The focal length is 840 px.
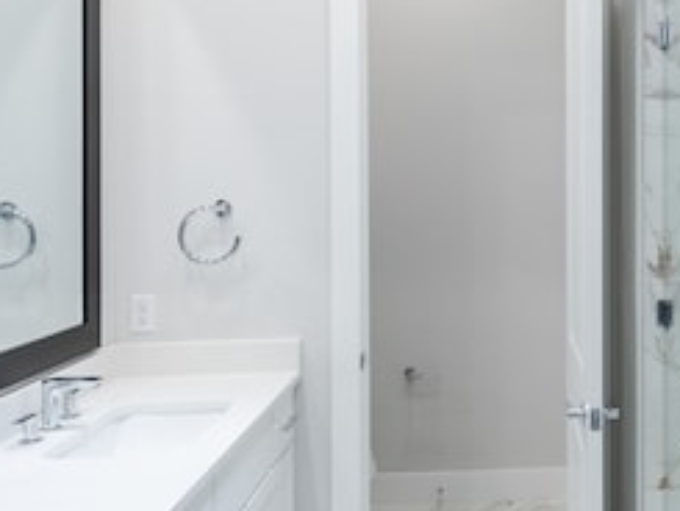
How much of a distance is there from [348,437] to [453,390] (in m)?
1.31

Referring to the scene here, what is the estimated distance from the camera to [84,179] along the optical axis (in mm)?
2574

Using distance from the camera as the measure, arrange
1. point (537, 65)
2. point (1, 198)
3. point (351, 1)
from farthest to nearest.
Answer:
1. point (537, 65)
2. point (351, 1)
3. point (1, 198)

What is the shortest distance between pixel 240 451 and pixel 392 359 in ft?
6.28

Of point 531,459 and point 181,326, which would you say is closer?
point 181,326

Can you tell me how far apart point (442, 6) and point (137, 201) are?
180 cm

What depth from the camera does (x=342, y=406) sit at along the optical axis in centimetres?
263

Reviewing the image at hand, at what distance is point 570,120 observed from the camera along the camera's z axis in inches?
91.3

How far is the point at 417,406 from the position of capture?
3.87 m

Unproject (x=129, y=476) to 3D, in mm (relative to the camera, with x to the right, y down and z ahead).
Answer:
(-390, 427, 1721)

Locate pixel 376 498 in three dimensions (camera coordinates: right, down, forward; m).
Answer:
(0.18, 1.11, 3.85)

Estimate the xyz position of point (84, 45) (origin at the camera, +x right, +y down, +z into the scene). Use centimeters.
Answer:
(-70, -59, 257)

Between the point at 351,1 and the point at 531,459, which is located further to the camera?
the point at 531,459

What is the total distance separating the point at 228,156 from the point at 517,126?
1580 mm

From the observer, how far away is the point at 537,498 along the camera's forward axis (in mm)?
3753

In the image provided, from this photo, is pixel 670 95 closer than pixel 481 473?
Yes

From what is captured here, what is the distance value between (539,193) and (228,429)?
2.19 metres

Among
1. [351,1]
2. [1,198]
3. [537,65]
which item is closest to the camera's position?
[1,198]

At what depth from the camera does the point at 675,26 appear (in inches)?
82.6

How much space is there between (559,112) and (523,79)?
0.22m

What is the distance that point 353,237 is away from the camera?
8.55 feet

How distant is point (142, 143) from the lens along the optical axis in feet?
8.91

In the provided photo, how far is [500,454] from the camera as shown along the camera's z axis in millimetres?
3812
